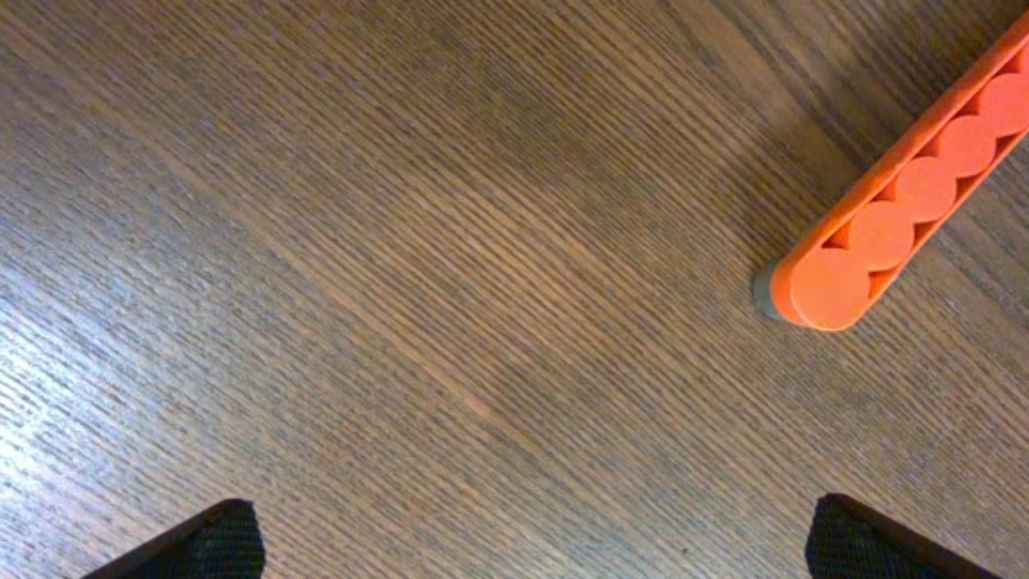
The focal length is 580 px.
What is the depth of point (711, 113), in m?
0.143
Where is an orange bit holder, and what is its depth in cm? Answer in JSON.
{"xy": [817, 288], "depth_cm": 12.6}
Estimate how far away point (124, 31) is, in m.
0.131
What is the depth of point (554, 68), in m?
0.139
